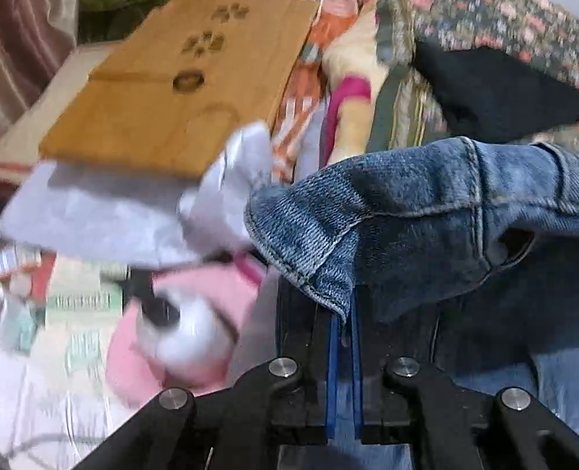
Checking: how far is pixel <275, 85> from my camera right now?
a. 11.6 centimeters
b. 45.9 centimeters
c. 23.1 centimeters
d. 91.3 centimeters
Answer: b
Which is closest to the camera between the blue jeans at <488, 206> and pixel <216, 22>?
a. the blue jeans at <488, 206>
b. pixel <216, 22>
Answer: a
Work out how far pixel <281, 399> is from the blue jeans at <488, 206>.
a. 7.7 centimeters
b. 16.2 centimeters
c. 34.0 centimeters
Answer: a
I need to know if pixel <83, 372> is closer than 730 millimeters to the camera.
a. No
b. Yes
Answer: b
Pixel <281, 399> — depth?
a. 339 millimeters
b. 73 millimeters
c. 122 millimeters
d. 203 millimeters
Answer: b
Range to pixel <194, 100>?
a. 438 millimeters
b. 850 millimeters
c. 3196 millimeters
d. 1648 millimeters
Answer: a
